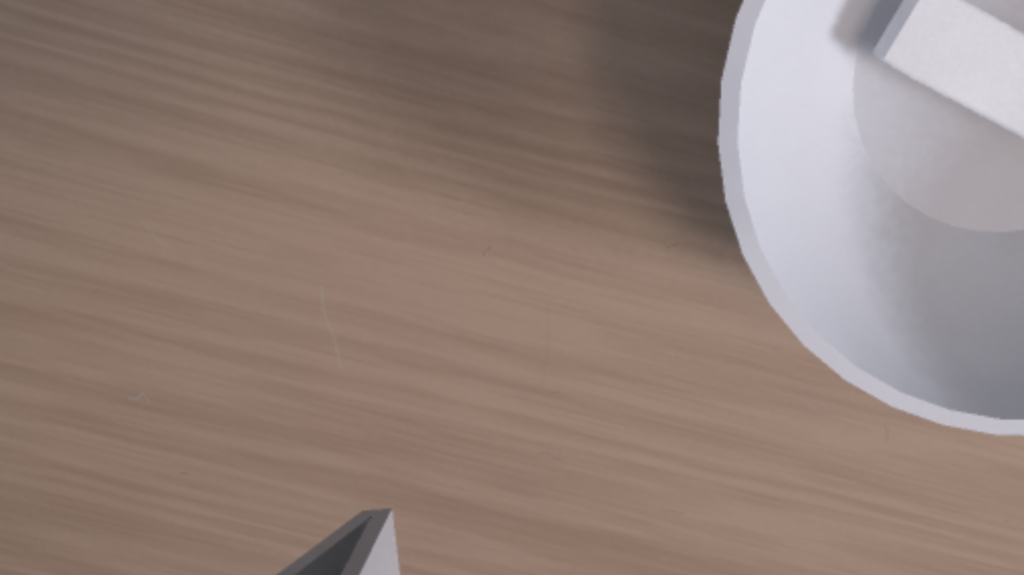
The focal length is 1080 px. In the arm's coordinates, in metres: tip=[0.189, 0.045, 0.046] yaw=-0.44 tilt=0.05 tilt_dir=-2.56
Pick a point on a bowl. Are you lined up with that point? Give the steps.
Bowl: at (990, 220)
Spot straight below the gripper: (699, 222)
Gap right in the picture ≈ 0.055 m
Gap up in the picture ≈ 0.000 m
Picture right, in the arm's axes = (cos(yaw), sin(yaw)) = (cos(-0.44), sin(-0.44)) = (0.905, -0.426)
Picture up, in the arm's axes = (-sin(yaw), cos(yaw)) = (0.426, 0.905)
Move = gap right × picture right + gap up × picture up = 0.055 × (0.905, -0.426) + 0.000 × (0.426, 0.905) = (0.050, -0.023) m
Target = tip + move = (0.189, 0.045) + (0.050, -0.023) = (0.239, 0.022) m
Distance to move = √(0.050² + (-0.023)²) = 0.055 m
Lined up (within 0.02 m)? 0.055 ≥ 0.02, so no
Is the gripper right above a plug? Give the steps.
Plug: at (1006, 77)
Spot straight below the gripper: (699, 222)
Gap right in the picture ≈ 0.053 m
Gap up in the picture ≈ 0.029 m
Picture right, in the arm's axes = (cos(yaw), sin(yaw)) = (cos(-0.44), sin(-0.44)) = (0.905, -0.426)
Picture up, in the arm's axes = (-sin(yaw), cos(yaw)) = (0.426, 0.905)
Move = gap right × picture right + gap up × picture up = 0.053 × (0.905, -0.426) + 0.029 × (0.426, 0.905) = (0.060, 0.004) m
Target = tip + move = (0.189, 0.045) + (0.060, 0.004) = (0.249, 0.049) m
Distance to move = √(0.060² + 0.004²) = 0.060 m
Lined up (within 0.02 m)? 0.060 ≥ 0.02, so no
